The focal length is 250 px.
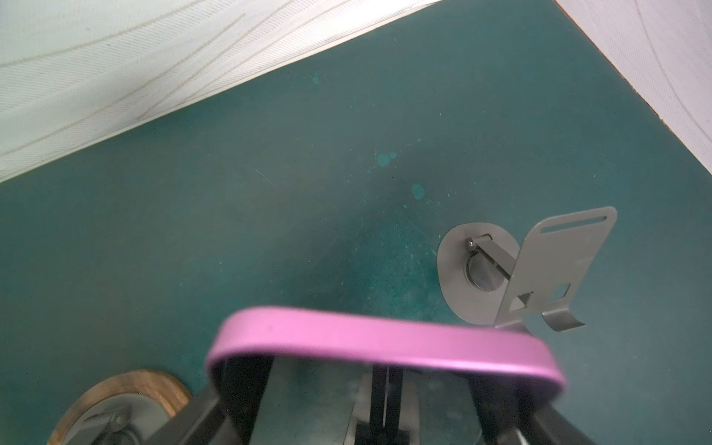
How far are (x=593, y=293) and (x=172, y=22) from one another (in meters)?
0.426

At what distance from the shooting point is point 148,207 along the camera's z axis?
0.723ft

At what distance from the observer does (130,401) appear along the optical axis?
0.174 meters

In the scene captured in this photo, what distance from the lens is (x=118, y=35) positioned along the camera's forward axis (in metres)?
0.191

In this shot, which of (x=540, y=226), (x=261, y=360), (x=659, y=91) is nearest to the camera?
(x=261, y=360)

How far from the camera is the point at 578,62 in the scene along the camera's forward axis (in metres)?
0.299

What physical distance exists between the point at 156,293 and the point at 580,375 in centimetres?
35.9

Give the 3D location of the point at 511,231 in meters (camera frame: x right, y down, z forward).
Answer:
(0.138, 0.015, 0.238)

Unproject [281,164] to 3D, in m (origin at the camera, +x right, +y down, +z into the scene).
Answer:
(-0.081, -0.046, 0.239)

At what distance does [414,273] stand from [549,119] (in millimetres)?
222

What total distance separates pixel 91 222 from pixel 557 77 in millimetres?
490

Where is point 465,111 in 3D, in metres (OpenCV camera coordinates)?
(0.106, -0.104, 0.270)

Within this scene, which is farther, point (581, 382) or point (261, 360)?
point (581, 382)

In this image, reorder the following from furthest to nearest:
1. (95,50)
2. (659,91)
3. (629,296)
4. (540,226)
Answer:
1. (659,91)
2. (629,296)
3. (95,50)
4. (540,226)

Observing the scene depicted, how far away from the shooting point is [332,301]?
21.2cm

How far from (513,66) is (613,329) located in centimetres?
27.0

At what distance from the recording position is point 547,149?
0.870ft

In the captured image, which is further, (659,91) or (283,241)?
(659,91)

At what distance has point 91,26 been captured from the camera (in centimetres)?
18.0

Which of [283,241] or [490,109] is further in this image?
[490,109]

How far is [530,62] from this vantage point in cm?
29.4

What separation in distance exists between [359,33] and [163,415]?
36.8cm

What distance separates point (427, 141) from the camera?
0.843 ft
